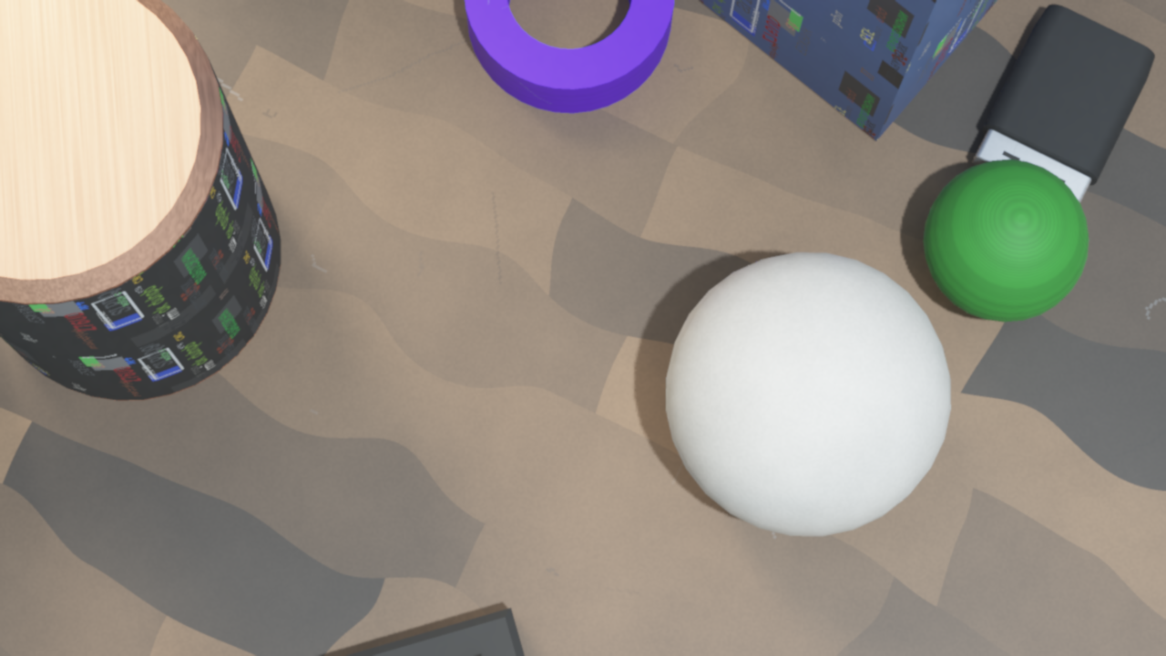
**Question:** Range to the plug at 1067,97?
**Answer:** 585mm

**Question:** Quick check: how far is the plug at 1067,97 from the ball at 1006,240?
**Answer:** 57mm

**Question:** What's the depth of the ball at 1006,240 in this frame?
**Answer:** 548mm

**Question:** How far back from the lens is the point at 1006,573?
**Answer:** 569mm

